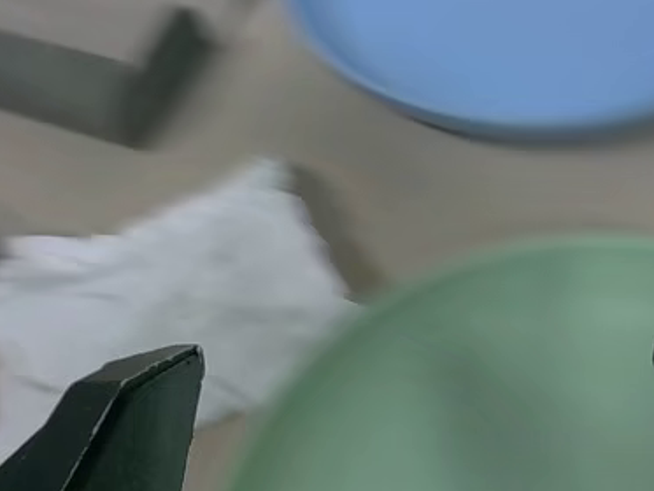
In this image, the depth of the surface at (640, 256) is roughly 7.2 in.
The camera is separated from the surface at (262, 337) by 7.9 in.
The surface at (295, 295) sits 8.1 in from the camera.
